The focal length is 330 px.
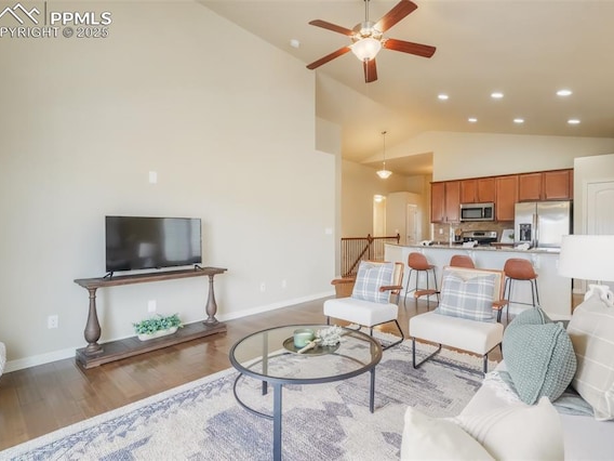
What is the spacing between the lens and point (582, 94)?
422 cm

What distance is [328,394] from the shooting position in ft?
8.01

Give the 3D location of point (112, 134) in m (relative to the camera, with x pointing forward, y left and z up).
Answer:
(3.59, 2.03, 1.00)

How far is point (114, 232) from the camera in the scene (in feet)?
11.2

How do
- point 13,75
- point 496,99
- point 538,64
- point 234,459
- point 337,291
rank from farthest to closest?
point 337,291 → point 496,99 → point 538,64 → point 13,75 → point 234,459

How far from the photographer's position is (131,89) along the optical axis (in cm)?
370

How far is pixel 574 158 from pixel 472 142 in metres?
2.07

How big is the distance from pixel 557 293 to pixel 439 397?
3058 millimetres

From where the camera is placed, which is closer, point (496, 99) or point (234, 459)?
point (234, 459)

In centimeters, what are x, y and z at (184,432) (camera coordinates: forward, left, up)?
(205, 74, -122)

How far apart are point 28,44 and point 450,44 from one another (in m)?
4.21

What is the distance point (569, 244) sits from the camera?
2.04 metres

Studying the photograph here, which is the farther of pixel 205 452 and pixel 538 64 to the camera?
pixel 538 64

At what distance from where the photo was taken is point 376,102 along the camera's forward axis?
662 cm

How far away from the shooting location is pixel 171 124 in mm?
4025

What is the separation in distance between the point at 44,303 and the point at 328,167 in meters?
4.45

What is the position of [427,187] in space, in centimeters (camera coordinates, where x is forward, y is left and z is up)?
(1199, -444, 157)

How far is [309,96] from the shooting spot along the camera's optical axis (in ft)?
18.8

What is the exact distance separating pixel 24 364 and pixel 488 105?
686 centimetres

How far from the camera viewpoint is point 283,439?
196 cm

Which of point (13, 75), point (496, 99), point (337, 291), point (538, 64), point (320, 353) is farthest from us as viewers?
point (337, 291)

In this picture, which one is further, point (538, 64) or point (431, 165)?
point (431, 165)

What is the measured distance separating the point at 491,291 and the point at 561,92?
131 inches
